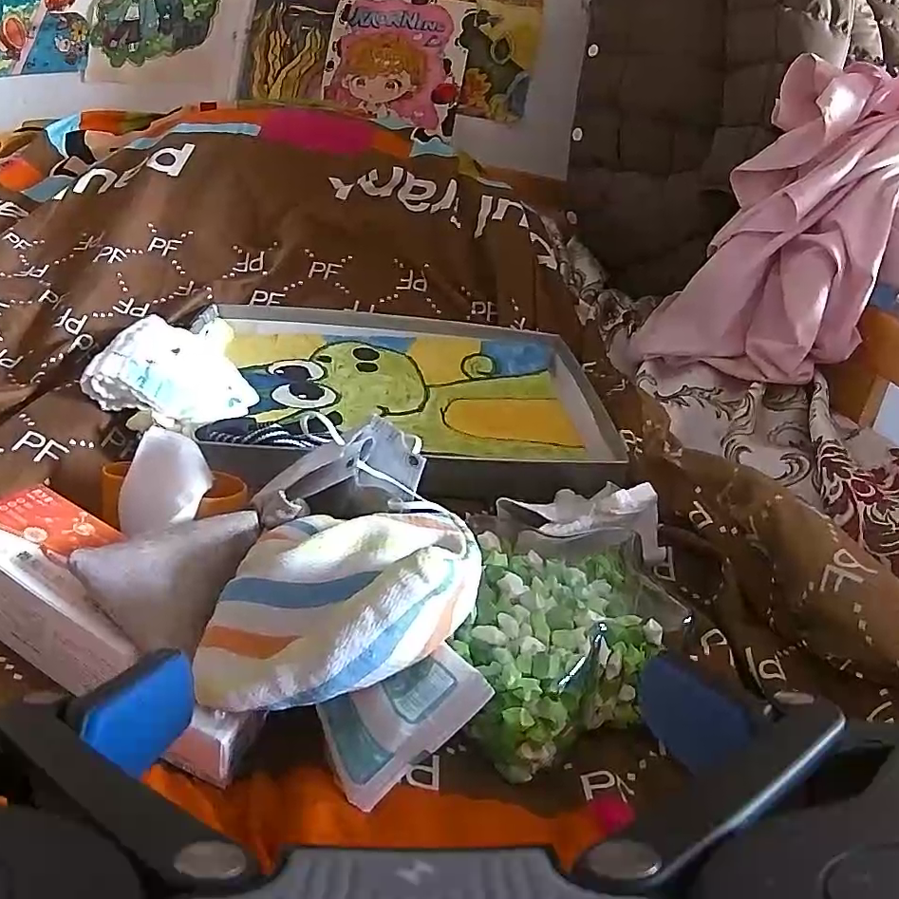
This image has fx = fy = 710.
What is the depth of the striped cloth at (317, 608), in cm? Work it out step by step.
Real size ≈ 11.4 cm
Endpoints: (207, 624), (477, 587)
Size in the image = √((477 - 207)² + (624 - 587)²) = 273 px
Depth = focal length · real size / size in the image = 710 · 11.4 / 273 = 29.6 cm
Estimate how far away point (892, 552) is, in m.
0.351
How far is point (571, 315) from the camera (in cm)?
74.7
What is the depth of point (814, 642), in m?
0.332
